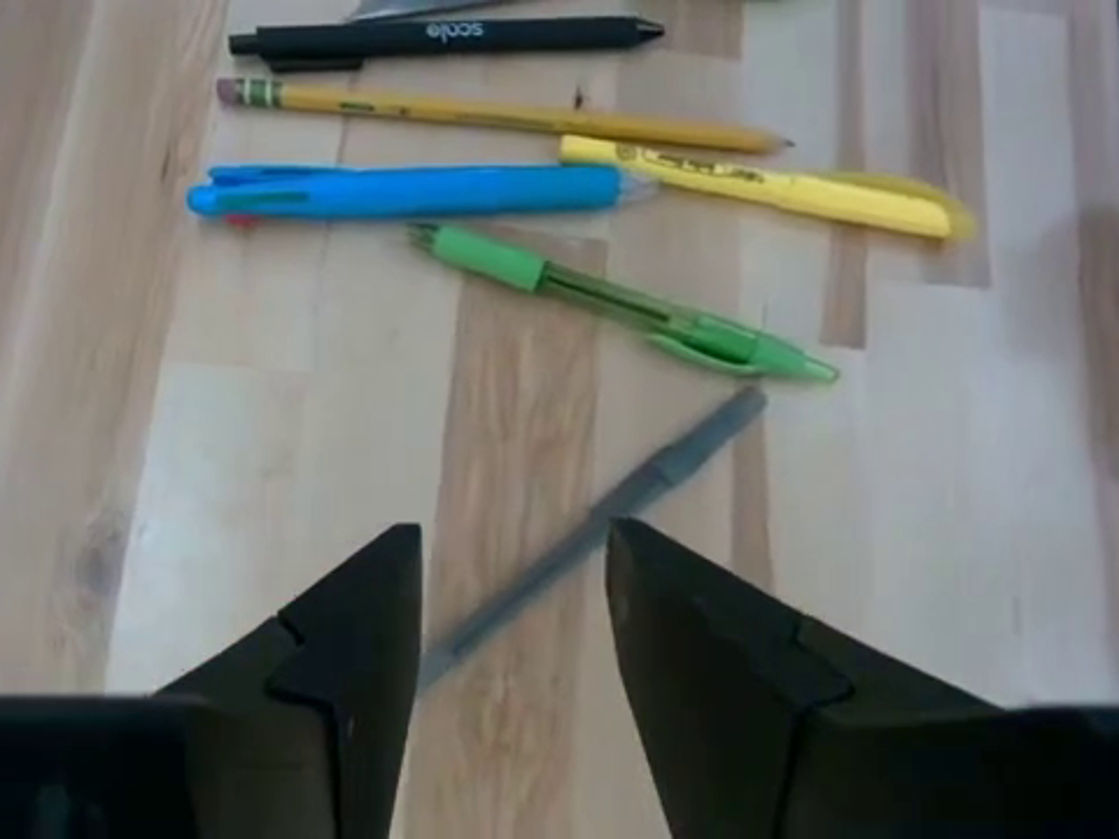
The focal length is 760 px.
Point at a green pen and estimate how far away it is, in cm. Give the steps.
Location: (691, 334)
Edge pixels: (410, 234), (823, 381)
Span in the image = √((823 - 410)² + (381 - 234)²) = 438 px
Physical span ≈ 13.9 cm
Distance from the camera = focal length × physical span / span in the image = 760 × 13.9 / 438 = 24.1 cm
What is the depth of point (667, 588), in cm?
8.2
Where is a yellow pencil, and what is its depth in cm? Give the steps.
Location: (241, 92)
Edge pixels: (217, 89), (788, 143)
Span in the image = √((788 - 217)² + (143 - 89)²) = 574 px
Physical span ≈ 19.1 cm
Distance from the camera = focal length × physical span / span in the image = 760 × 19.1 / 574 = 25.3 cm
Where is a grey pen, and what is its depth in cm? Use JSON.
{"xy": [681, 457], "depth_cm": 23.2}
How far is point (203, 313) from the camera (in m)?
0.23
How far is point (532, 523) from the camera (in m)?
0.23
